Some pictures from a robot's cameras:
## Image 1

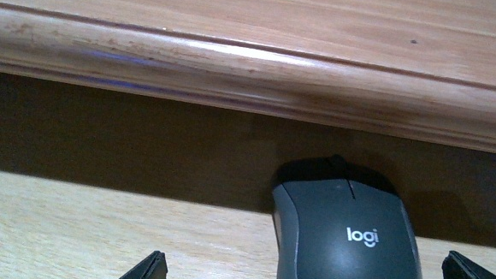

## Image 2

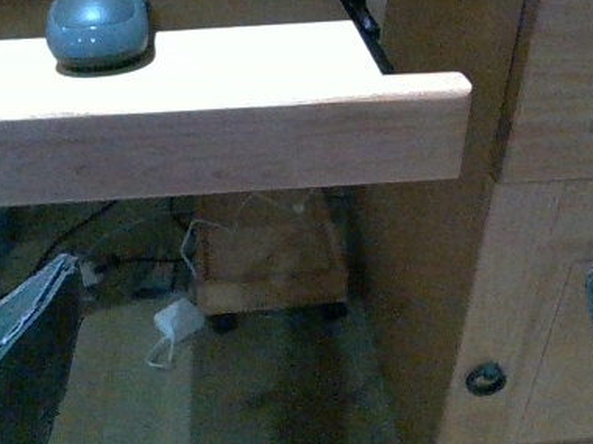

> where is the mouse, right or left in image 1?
right
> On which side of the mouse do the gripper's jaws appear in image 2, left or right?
right
